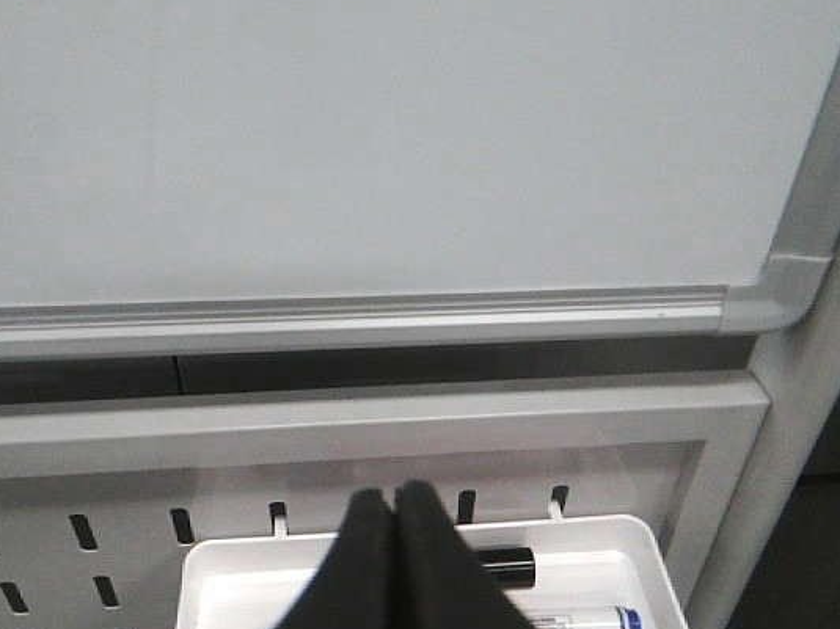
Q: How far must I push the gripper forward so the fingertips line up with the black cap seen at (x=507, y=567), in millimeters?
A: 179
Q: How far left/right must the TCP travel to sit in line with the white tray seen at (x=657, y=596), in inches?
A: 4.3 right
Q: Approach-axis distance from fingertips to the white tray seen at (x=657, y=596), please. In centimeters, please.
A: 16.2
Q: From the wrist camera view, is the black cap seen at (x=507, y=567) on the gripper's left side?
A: no
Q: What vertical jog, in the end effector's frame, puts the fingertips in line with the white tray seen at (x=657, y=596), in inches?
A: 5.7 down
